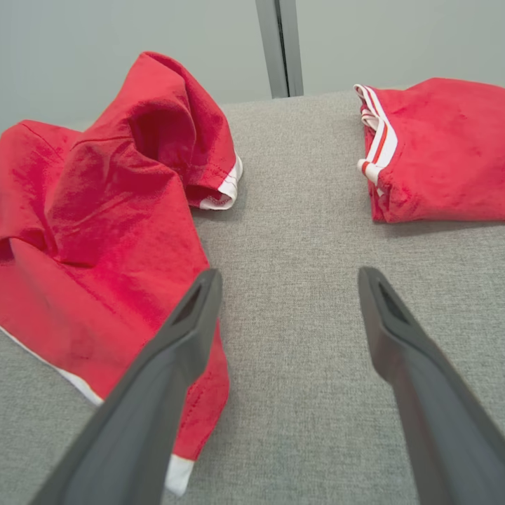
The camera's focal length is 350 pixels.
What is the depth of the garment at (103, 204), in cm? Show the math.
Physical span ≈ 21.0 cm
Edge pixels: (2, 328), (200, 87)
Span in pixels = √((200 - 2)² + (328 - 87)²) = 312 px
Distance = focal length × physical span / span in pixels = 350 × 21.0 / 312 = 23.6 cm
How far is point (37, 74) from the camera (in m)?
0.810
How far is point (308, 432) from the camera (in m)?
0.163
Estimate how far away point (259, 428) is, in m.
0.167
